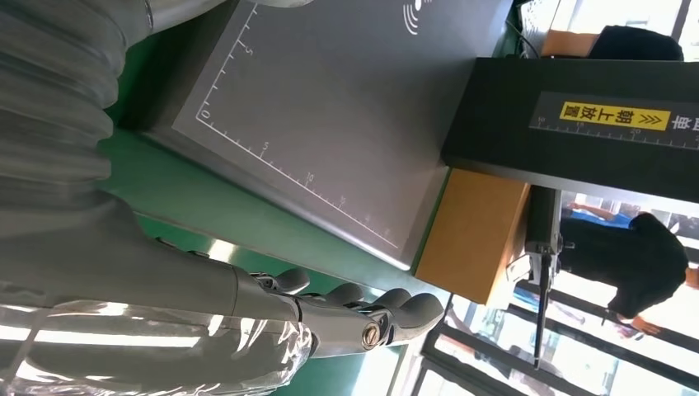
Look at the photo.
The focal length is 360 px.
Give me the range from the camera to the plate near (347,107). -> Roughly 290 millimeters.
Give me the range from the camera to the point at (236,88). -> Roughly 206 millimeters.
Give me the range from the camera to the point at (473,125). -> Roughly 450 millimeters.
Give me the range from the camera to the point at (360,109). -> Roughly 305 millimeters.
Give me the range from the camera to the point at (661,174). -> Roughly 339 millimeters.
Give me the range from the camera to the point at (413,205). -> Roughly 434 millimeters.
